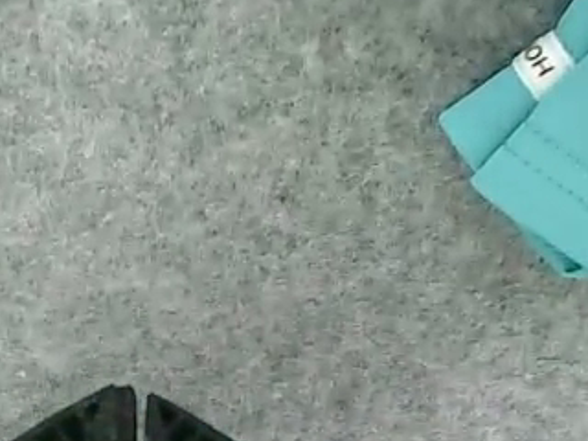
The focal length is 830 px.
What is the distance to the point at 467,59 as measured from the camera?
0.19 m

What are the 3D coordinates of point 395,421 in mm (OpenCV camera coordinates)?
(28, 56, 233)

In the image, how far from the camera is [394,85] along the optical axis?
19.3 centimetres

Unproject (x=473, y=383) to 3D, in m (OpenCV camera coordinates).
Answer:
(0.048, 0.044, 0.229)

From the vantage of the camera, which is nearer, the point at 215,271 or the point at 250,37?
the point at 250,37

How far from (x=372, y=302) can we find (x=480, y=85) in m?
0.06

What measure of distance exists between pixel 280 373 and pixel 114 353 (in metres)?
0.04

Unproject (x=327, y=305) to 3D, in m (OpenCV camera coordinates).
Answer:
(0.009, 0.022, 0.216)

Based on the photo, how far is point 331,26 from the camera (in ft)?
0.61

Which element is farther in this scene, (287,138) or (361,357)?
(361,357)

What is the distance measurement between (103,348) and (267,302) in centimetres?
4.6

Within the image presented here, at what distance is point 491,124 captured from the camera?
0.612 ft

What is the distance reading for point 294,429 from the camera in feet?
0.76

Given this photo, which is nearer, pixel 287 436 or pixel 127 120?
pixel 127 120

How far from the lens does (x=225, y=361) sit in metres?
0.22

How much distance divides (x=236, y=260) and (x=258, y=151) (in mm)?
29

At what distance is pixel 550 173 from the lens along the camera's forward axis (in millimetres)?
180

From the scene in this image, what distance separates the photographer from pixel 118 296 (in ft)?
0.69

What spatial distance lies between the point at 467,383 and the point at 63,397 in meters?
0.11

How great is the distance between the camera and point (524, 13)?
188 mm

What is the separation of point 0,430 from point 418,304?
4.79 inches
